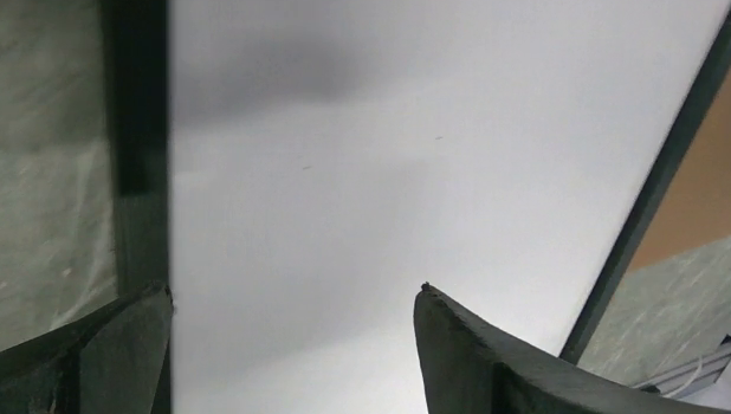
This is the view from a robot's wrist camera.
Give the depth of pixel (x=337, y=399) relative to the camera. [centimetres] 30.0
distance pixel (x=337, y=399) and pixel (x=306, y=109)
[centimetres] 18.1
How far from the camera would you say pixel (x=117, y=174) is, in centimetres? 18.7
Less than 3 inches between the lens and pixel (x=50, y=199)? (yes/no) No
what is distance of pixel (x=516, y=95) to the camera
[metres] 0.263
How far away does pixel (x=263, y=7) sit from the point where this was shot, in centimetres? 17.7
